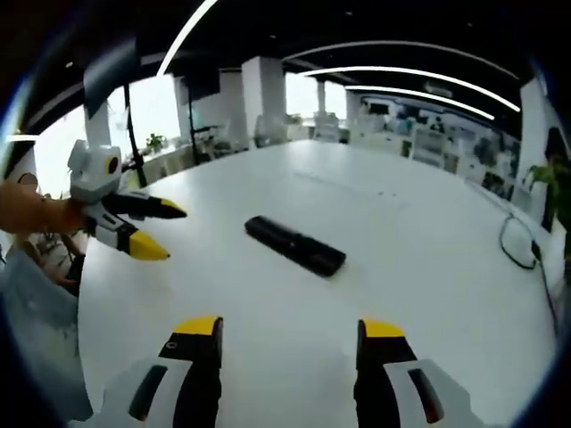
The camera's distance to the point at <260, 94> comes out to 2554 mm.
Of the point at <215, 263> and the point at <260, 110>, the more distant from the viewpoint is the point at <260, 110>.
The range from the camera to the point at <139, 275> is 205 mm.
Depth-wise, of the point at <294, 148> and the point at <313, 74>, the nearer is the point at <294, 148>.
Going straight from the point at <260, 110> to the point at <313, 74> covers 2058 mm.
